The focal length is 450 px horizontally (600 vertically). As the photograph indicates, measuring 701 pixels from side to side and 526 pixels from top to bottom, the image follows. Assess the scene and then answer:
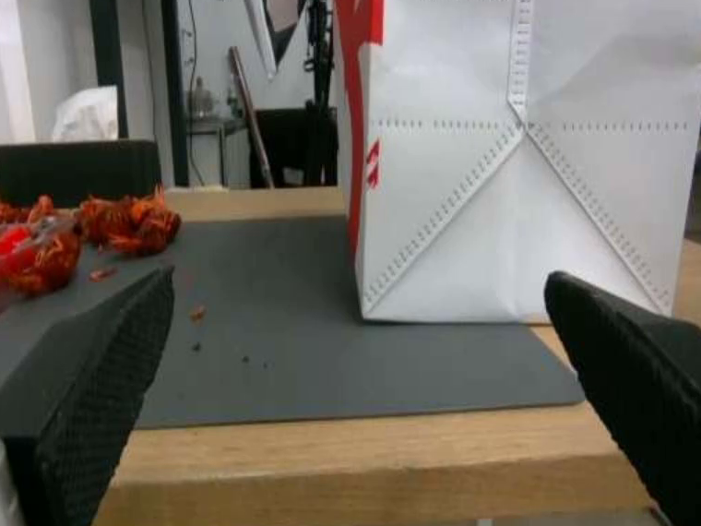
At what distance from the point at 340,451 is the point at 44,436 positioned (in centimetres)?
14.1

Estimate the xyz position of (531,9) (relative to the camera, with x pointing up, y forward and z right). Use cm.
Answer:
(11.0, 26.6, 10.5)

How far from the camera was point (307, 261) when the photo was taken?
425 millimetres

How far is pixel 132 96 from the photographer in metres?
1.046

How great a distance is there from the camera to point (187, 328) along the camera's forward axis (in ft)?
0.980

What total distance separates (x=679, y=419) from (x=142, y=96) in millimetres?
1229

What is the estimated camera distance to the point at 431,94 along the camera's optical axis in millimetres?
272

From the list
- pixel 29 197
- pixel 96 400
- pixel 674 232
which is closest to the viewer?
pixel 96 400

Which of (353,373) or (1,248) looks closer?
(353,373)

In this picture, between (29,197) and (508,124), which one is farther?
(29,197)

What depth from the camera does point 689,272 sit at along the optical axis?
0.384 m

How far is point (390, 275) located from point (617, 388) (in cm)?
19.6

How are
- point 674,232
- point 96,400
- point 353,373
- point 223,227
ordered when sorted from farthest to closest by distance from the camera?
point 223,227
point 674,232
point 353,373
point 96,400

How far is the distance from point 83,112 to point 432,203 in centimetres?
68.9

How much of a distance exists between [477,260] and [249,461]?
0.172 meters

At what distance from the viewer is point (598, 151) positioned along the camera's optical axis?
0.278 metres

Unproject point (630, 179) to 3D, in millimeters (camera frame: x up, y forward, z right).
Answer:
(38, 280, 169)

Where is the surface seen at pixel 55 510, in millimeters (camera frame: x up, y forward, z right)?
(-30, 69, -48)

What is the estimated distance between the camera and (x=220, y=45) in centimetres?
272.9

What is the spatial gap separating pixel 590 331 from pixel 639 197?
217 mm

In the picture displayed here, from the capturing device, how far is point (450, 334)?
28.6cm

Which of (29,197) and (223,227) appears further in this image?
(29,197)

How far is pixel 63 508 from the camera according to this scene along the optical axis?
0.070 m
